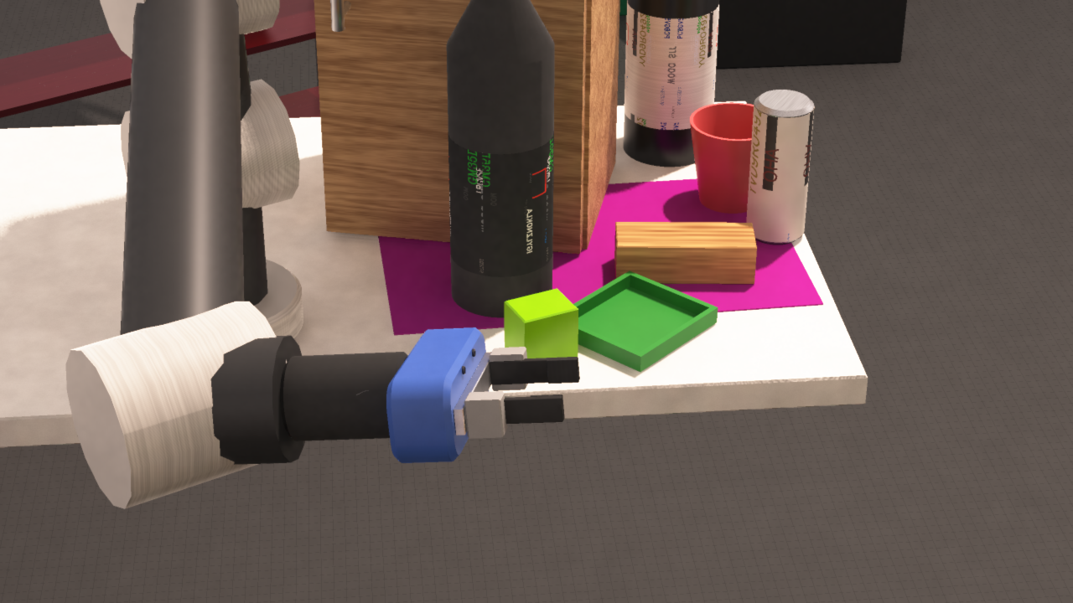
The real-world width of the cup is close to 5 centimetres.
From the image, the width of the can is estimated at 5 centimetres.
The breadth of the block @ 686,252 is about 6 centimetres.
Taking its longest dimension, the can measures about 14 centimetres.
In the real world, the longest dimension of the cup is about 10 centimetres.
